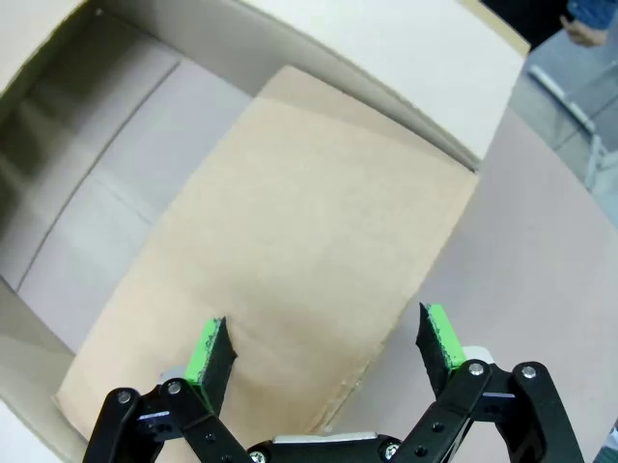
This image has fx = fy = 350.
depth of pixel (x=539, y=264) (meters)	0.277
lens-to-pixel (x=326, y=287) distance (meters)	0.150
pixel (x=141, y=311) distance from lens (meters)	0.147
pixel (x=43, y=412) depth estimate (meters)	0.141
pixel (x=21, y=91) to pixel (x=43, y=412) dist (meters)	0.260
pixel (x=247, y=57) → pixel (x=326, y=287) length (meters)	0.156
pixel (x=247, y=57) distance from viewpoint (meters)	0.205
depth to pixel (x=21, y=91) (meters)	0.215
